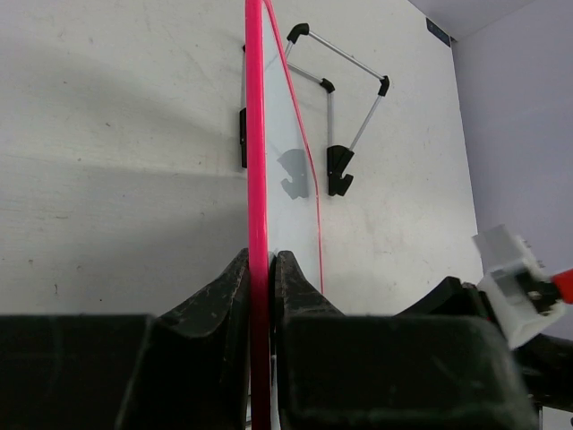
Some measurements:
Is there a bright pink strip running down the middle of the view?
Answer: Yes, there is
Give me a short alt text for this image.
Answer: A gripper's view of a pale surface with a pink-edged panel and a jointed metal frame on it.
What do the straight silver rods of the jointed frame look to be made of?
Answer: Metal, by the look of it
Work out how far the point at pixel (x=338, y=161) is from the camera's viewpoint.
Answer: 48.4 centimetres
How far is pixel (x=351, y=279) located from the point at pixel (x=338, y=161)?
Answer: 16.6 centimetres
